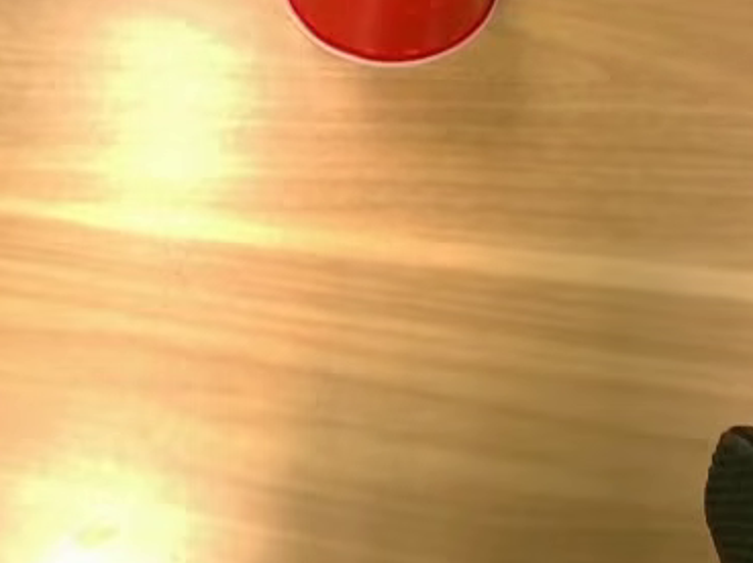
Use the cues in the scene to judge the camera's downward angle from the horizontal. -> 73 degrees
